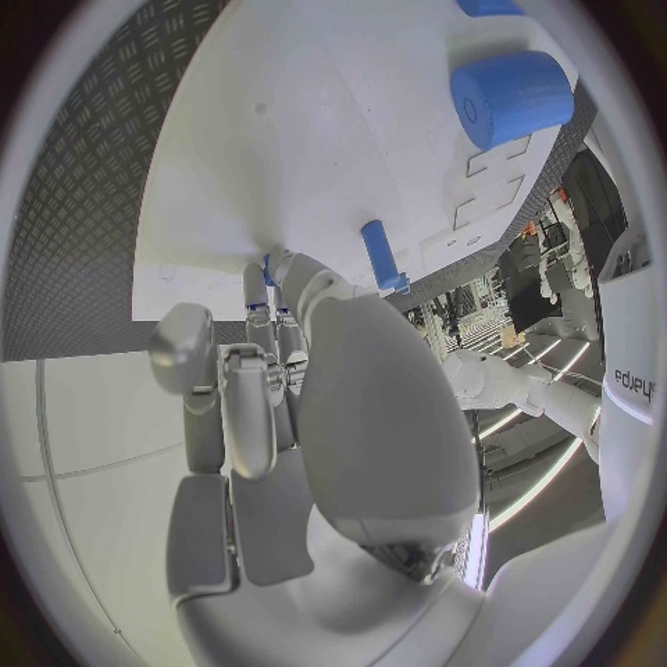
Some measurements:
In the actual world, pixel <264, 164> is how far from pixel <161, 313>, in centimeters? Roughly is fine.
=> As the crow flies, pixel <264, 164> to pixel <161, 313> is 18 cm.
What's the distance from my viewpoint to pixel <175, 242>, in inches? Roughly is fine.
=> From where the picture was taken, pixel <175, 242> is about 3 in away.
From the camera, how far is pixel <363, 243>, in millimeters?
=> The range from the camera to pixel <363, 243> is 153 mm.
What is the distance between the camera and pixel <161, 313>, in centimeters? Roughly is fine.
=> Pixel <161, 313> sits 16 cm from the camera.
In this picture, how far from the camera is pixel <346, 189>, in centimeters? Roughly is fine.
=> Looking through the camera, pixel <346, 189> is about 9 cm away.
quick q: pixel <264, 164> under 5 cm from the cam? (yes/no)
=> no
